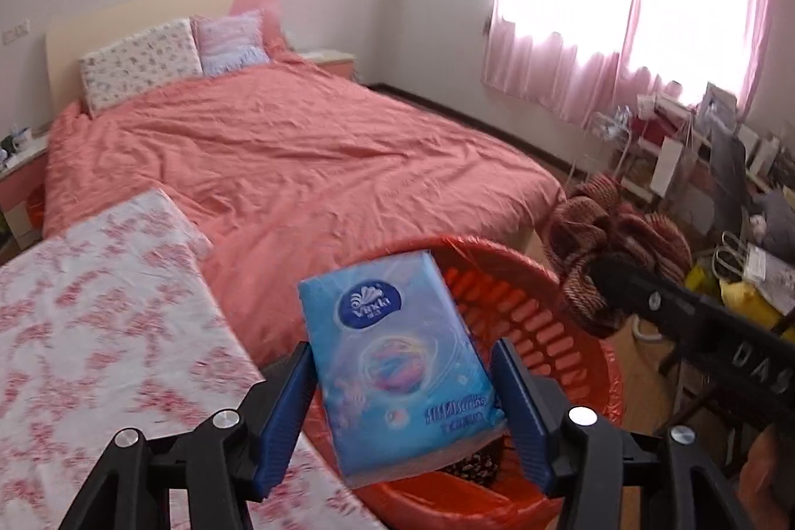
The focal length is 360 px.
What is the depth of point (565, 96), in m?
1.963
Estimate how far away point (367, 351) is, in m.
0.107
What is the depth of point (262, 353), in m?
0.517
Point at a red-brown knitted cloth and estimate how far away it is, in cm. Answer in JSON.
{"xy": [592, 225], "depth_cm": 17.4}
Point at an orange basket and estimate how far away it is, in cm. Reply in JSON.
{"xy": [504, 296], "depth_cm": 38.8}
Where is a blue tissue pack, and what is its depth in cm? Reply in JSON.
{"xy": [409, 399], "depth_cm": 9.8}
